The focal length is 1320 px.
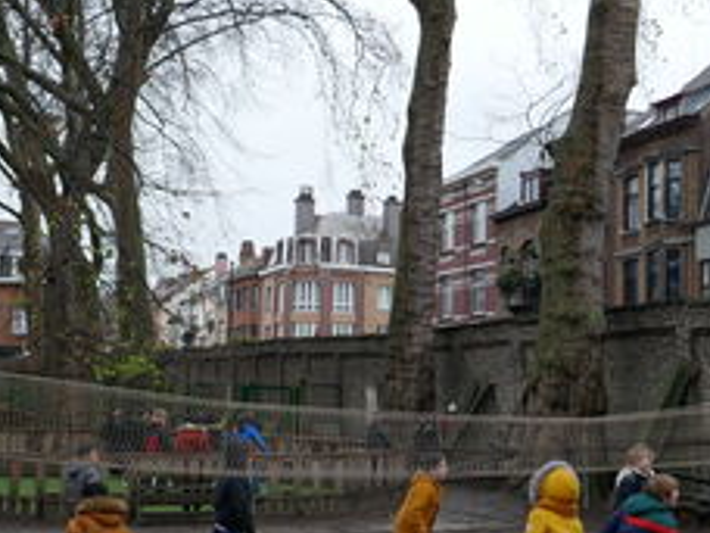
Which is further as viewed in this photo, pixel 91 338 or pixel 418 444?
pixel 91 338

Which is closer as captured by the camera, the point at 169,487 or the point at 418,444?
the point at 418,444

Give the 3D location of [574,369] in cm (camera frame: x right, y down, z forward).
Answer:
(338, 158, 2012)

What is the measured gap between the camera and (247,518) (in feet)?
36.4

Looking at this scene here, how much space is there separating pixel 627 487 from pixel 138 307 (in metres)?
13.0

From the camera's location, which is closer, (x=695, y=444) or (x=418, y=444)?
(x=418, y=444)

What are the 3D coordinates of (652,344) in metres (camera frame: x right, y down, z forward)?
(5.27, 1.38, 23.10)

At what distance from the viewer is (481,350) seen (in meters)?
30.1

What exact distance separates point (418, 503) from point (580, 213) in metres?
8.81

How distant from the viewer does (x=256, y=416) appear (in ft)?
46.0

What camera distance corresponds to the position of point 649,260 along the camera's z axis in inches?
1792

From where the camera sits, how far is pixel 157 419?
1430cm

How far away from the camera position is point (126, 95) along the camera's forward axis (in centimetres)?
2244

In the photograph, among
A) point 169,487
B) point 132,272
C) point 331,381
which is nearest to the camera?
point 169,487

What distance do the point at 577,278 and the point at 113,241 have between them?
781 cm

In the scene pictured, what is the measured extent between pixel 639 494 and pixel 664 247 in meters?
36.2

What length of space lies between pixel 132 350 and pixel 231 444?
1087 centimetres

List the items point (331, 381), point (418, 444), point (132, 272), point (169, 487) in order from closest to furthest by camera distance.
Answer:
point (418, 444)
point (169, 487)
point (132, 272)
point (331, 381)

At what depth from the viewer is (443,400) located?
104 ft

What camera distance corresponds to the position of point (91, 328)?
21662 mm

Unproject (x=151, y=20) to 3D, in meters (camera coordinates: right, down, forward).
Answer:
(-3.87, -4.67, 25.74)

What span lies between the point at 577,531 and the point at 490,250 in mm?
48059

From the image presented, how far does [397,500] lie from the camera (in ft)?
69.5
